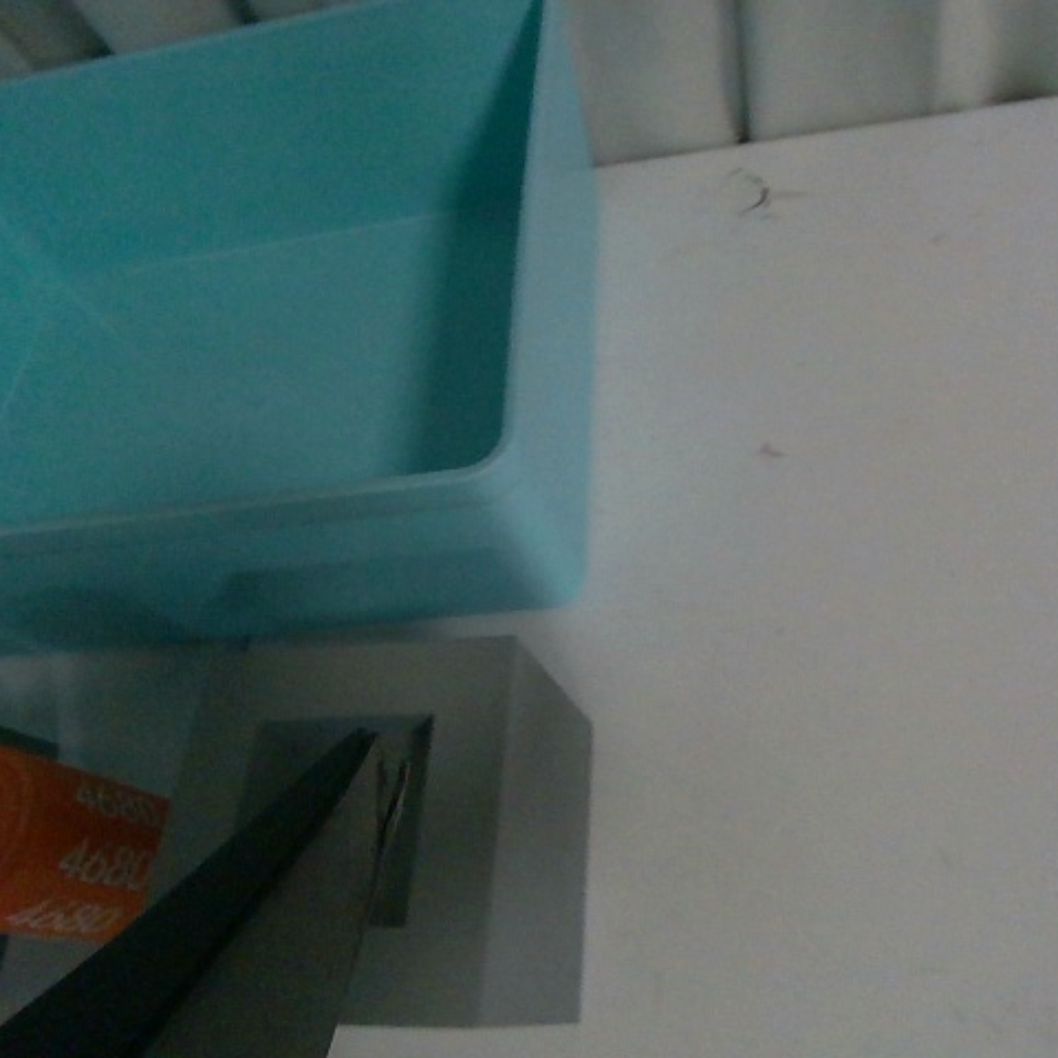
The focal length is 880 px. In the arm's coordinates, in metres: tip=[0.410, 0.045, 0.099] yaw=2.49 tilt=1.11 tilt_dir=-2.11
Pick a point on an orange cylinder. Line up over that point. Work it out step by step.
Orange cylinder: pixel (14, 847)
Spot straight below the gripper: (788, 958)
Error right in the picture ≈ -0.193 m
Error up in the picture ≈ 0.017 m
Picture right, in the arm's axes = (cos(yaw), sin(yaw)) = (cos(2.49), sin(2.49)) = (-0.795, 0.606)
Picture up, in the arm's axes = (-sin(yaw), cos(yaw)) = (-0.606, -0.795)
Move = error right · picture right + error up · picture up = -0.193 · (-0.795, 0.606) + 0.017 · (-0.606, -0.795) = (0.143, -0.130) m
Goal = tip + move = (0.410, 0.045) + (0.143, -0.130) = (0.553, -0.085) m
Length of the move = √(0.143² + (-0.130)²) = 0.193 m
Lined up to begin with (within 0.02 m)? 0.193 ≥ 0.02, so no
